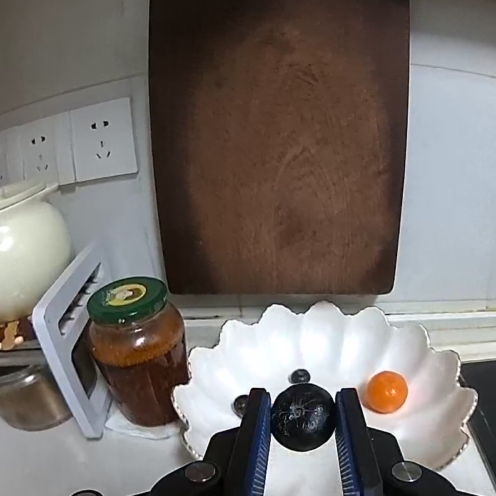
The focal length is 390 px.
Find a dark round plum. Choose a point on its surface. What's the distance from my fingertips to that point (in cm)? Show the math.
Where the fingertips would meet: pixel (301, 401), depth ≈ 13.1 cm
Dark round plum: pixel (303, 417), depth ≈ 11.5 cm
Ahead = object depth − fingertip depth = 11.5 − 13.1 = -1.6 cm
Right of the fingertips ≈ 0.1 cm
Down from the fingertips ≈ 0.1 cm
Straight-line distance = √(ahead² + right² + down²) = √((-1.6)² + 0.1² + 0.1²) = 1.6 cm
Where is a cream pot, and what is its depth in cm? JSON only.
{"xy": [6, 251], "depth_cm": 29.2}
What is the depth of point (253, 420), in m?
0.102
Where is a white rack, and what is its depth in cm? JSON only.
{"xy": [72, 339], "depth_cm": 32.5}
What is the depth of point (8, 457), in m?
0.321
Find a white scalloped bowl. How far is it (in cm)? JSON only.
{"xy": [437, 420], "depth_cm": 35.4}
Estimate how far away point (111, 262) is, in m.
0.457
